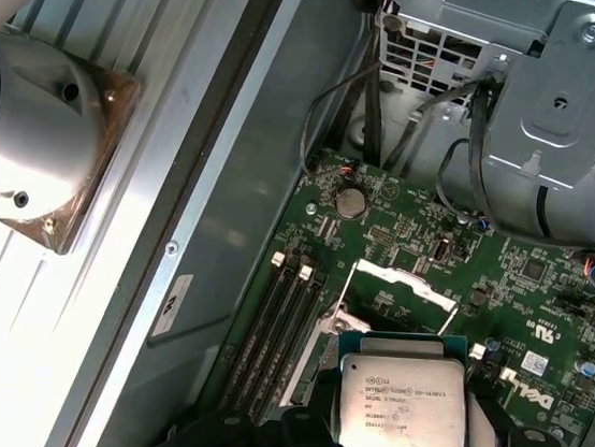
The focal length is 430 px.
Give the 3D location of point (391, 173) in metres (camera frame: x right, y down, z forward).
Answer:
(0.062, -0.033, 0.283)

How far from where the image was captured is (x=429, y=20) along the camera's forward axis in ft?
0.687

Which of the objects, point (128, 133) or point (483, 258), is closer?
point (483, 258)

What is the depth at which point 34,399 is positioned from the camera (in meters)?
0.342

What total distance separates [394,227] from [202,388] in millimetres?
172

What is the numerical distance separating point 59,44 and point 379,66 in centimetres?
27.2

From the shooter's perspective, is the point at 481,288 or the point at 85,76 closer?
the point at 481,288

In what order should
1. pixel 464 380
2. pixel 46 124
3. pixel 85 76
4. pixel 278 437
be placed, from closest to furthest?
pixel 278 437 < pixel 464 380 < pixel 46 124 < pixel 85 76

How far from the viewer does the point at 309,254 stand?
28.9 centimetres

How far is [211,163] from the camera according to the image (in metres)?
0.151

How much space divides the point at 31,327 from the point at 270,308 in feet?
0.691

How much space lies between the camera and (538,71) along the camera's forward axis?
0.196 meters

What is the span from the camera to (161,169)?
33.2cm

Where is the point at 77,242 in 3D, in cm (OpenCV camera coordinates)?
(-17.9, 1.5, 34.3)

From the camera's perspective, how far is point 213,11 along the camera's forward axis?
1.097ft

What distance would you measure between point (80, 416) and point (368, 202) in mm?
200

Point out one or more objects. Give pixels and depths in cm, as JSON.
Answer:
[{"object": "drive cage", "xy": [550, 73], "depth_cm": 19.5}, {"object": "cpu cover", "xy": [406, 278], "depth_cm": 27.6}]

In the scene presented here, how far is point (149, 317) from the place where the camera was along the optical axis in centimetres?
15.1
